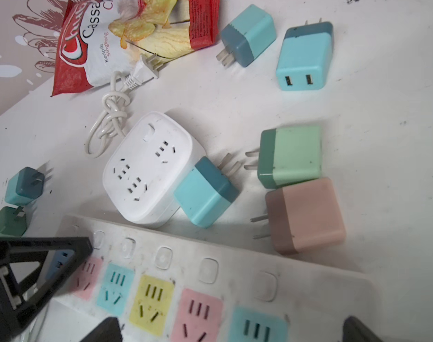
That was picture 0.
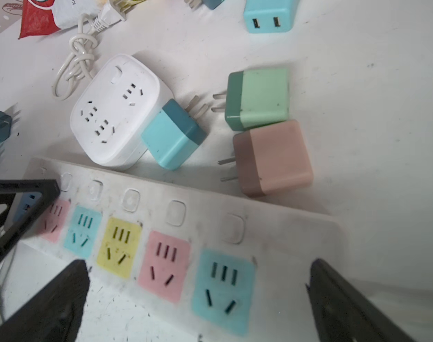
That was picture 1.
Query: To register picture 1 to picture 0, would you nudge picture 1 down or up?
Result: down
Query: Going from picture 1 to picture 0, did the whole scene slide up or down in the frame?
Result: down
